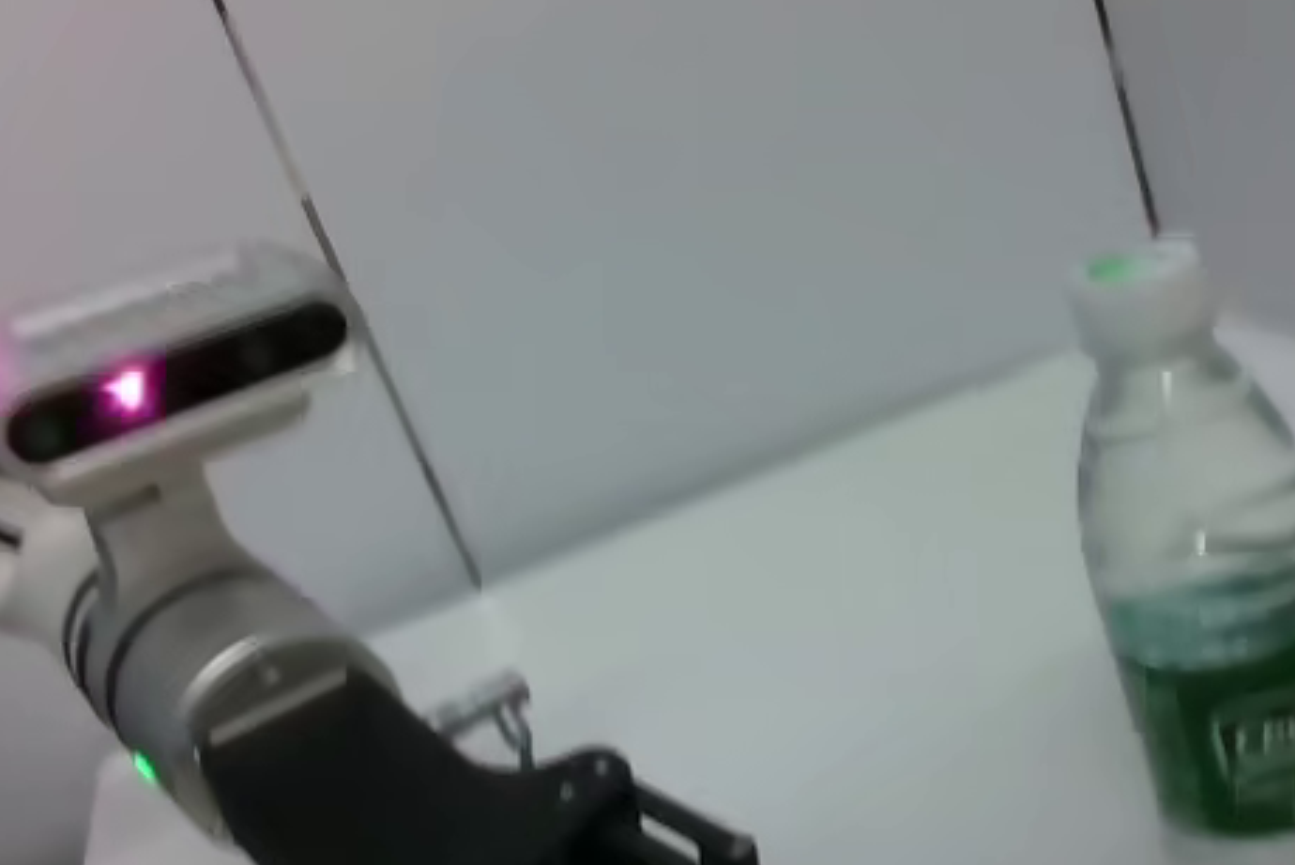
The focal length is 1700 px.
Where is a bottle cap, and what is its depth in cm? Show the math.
Pixel: (1144, 297)
Opposite edges: (1076, 323), (1206, 279)
Size in the image = √((1206 − 1076)² + (323 − 279)²) = 137 px
Real size ≈ 3.1 cm
Depth = focal length × real size ÷ size in the image = 1700 × 3.1 ÷ 137 = 38.5 cm
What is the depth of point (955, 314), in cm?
90.6
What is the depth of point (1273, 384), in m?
0.785
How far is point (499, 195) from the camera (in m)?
0.828
